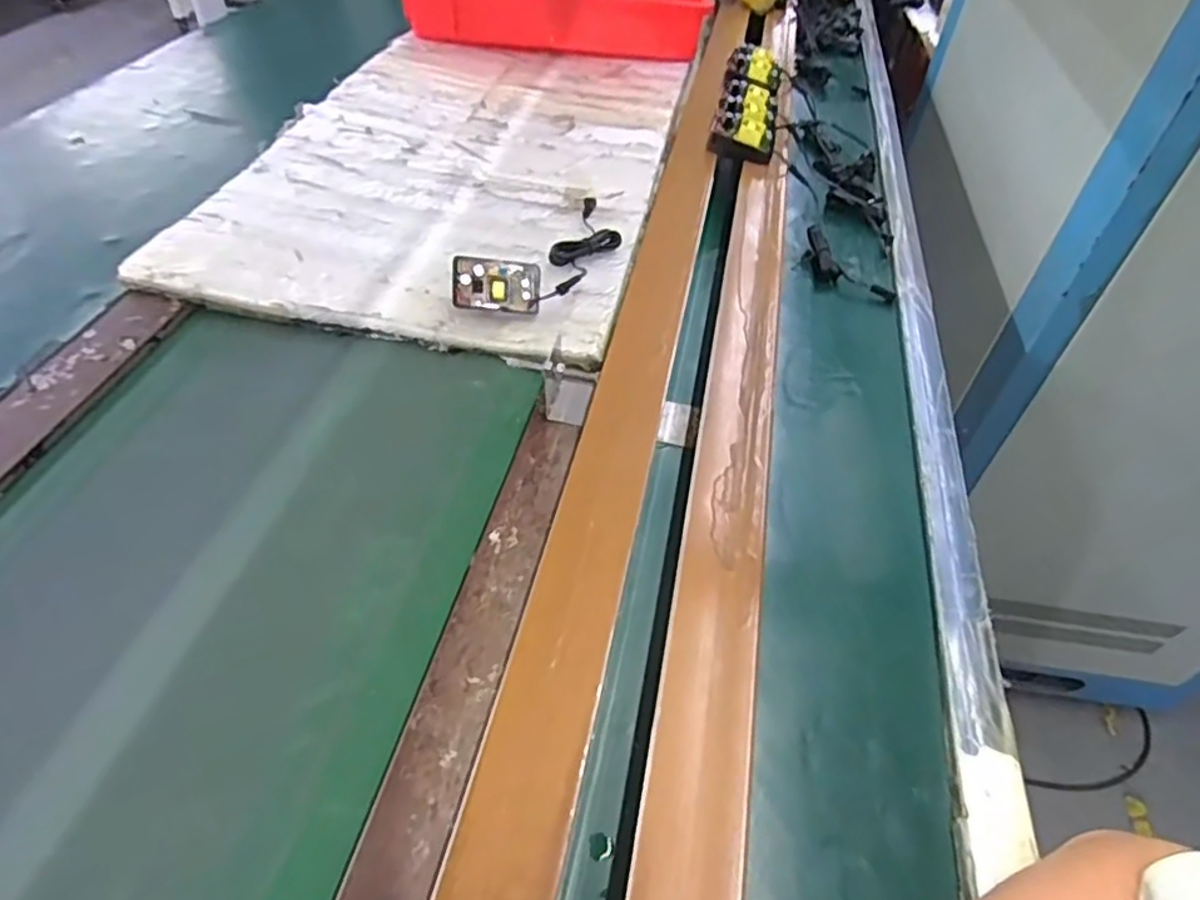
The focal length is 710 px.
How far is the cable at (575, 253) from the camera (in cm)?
66.8
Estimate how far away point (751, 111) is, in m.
0.843
